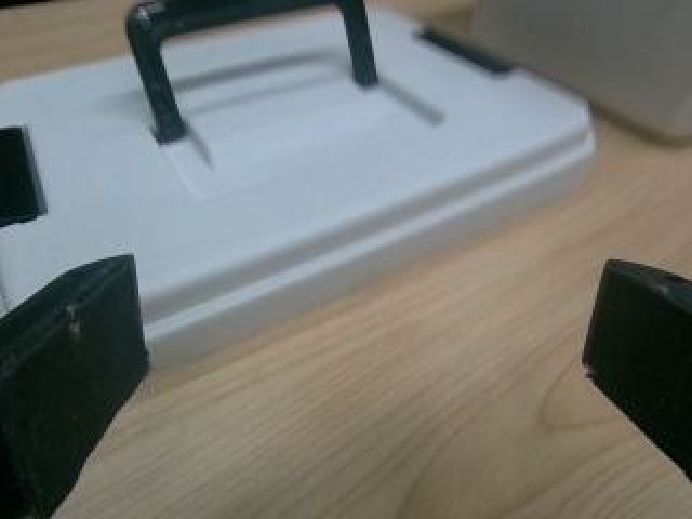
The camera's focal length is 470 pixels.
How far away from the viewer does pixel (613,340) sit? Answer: About 9.0 centimetres from the camera.
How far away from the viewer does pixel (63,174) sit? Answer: About 16.5 centimetres from the camera.
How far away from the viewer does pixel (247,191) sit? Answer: About 16.0 centimetres from the camera.
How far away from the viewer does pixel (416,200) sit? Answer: About 16.4 centimetres from the camera.
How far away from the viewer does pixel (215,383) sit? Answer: About 13.7 centimetres from the camera.
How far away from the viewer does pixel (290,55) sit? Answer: About 24.4 centimetres from the camera.
